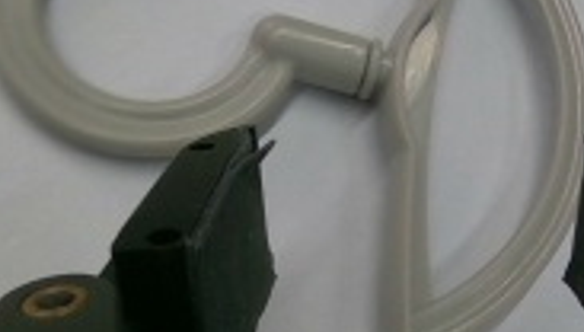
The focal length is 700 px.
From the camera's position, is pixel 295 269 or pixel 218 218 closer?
pixel 218 218

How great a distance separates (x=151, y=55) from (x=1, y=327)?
9.0 centimetres

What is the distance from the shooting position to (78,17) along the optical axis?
0.157 metres

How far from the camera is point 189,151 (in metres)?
0.106

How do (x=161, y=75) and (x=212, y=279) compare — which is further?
(x=161, y=75)

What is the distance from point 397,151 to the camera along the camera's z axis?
0.508ft

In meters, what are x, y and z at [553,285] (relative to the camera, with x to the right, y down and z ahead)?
(0.061, 0.028, 0.153)

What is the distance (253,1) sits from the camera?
0.547ft

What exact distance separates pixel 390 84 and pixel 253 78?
30 millimetres

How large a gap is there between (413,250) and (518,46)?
0.215 ft

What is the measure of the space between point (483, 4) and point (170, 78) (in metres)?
0.082

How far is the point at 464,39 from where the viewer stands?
174 mm

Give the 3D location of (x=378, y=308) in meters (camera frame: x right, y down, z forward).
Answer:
(0.018, 0.030, 0.144)

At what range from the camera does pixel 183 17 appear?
0.162m

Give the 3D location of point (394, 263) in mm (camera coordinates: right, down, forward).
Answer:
(22, 21, 146)

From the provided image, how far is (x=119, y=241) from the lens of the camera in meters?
0.083

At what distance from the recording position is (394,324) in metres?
0.140

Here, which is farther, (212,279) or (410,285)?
(410,285)

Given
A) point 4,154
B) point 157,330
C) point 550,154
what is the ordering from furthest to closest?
1. point 550,154
2. point 4,154
3. point 157,330

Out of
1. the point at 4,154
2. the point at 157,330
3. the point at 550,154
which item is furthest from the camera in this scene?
the point at 550,154

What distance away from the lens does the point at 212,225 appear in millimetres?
86

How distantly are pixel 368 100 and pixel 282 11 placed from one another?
2.9 centimetres

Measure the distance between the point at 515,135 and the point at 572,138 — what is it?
0.016 meters
